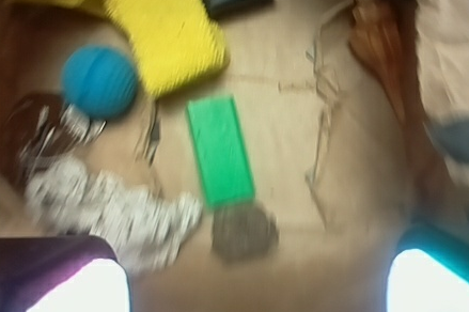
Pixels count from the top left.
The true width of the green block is 3 cm.
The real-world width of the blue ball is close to 4 cm.
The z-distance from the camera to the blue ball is 18 cm.
